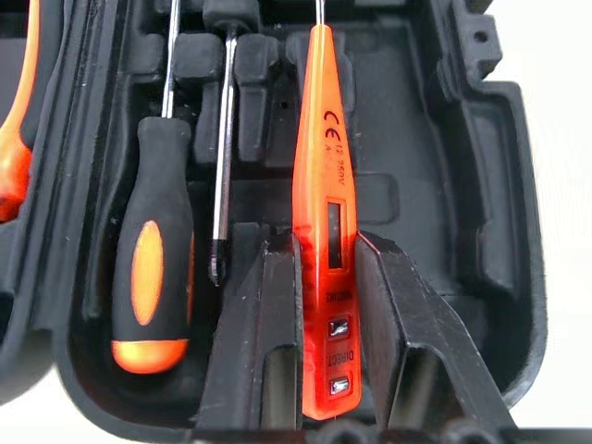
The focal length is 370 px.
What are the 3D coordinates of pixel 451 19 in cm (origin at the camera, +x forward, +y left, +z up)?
(13.0, -5.7, 7.4)

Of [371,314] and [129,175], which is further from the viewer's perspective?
[129,175]

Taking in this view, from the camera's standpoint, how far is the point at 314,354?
8.8 centimetres

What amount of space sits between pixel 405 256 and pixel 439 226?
0.052 m

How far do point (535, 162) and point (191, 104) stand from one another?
13.5 cm

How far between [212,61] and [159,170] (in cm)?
4.6

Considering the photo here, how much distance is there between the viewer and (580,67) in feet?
0.501

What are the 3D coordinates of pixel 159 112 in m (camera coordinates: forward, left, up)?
(0.139, 0.052, 0.042)

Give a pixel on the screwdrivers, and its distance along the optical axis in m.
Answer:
(152, 269), 0.109 m

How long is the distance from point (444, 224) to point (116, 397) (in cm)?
11.6

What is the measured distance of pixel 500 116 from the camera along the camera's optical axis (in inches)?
4.72

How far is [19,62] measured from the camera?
139 mm

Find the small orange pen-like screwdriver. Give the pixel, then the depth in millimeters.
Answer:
[326, 186], 97 millimeters

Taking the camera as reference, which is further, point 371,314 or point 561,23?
point 561,23

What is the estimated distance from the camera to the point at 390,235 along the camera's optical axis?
0.128 m

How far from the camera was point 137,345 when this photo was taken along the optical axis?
0.104 meters

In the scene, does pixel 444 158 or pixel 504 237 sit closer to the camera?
pixel 504 237

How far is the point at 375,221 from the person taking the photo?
0.425 ft

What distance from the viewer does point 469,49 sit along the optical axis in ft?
0.408
